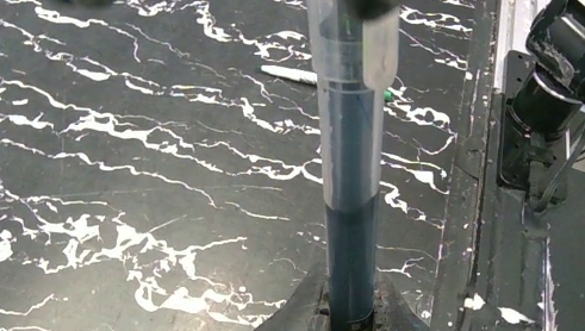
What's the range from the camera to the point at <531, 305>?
It's roughly 39.7cm from the lens.
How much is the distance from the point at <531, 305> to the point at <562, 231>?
8.8cm or so.
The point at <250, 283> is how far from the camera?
38.8cm, roughly.
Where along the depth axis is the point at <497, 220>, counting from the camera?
Roughly 44.6cm.
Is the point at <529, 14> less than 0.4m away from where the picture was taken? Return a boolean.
False
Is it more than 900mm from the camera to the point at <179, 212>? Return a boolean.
False
